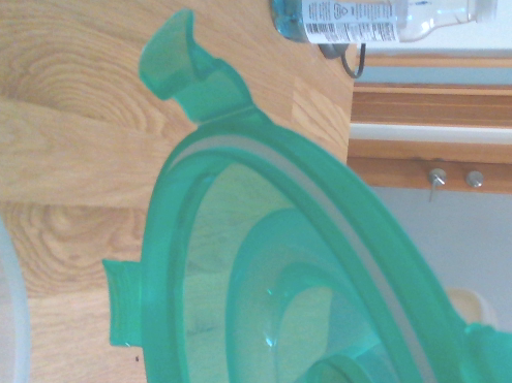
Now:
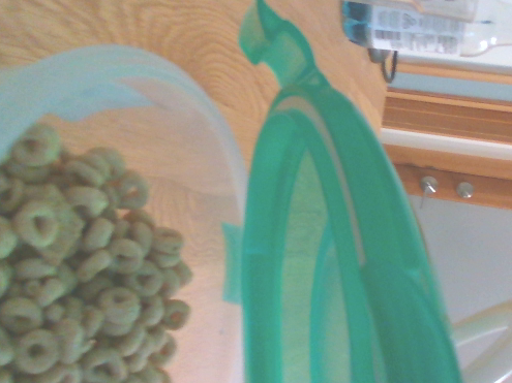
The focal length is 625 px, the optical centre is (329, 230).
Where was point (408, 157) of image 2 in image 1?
[414, 151]
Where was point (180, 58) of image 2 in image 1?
[7, 75]
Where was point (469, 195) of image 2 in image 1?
[479, 184]
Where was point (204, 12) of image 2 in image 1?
[41, 21]
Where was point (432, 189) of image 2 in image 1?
[441, 181]
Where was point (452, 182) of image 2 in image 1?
[461, 172]
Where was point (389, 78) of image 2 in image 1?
[356, 73]
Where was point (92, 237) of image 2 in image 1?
out of view
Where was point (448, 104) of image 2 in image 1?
[448, 93]
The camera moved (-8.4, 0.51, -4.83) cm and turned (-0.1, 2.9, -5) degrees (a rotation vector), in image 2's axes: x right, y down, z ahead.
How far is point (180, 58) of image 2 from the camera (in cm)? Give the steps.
Same point in image 1: (7, 75)
Lens distortion: small
Without the rotation = (7, 75) rotated by (0.1, -2.9, 5) degrees = (-19, 40)
Parallax in x = -19 - 180 = -199 px
Pixels from centre = -19 - 329 = -348 px
Depth = (focal length * move right - pixels from centre * move ahead) / parallax = (625 * (-8.4) - (-348) * (-4.83)) / (-199) = (-5250 - 1680.84) / (-199) = -6930.84 / (-199) = 34.8 cm
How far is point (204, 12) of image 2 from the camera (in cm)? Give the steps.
Same point in image 1: (41, 21)
Lens distortion: small
Without the rotation = (41, 21) rotated by (0.1, -2.9, 5) degrees = (22, -12)
Parallax in x = 22 - 204 = -182 px
Pixels from centre = 22 - 329 = -307 px
Depth = (focal length * move right - pixels from centre * move ahead) / parallax = (625 * (-8.4) - (-307) * (-4.83)) / (-182) = (-5250 - 1482.81) / (-182) = -6732.81 / (-182) = 37.0 cm
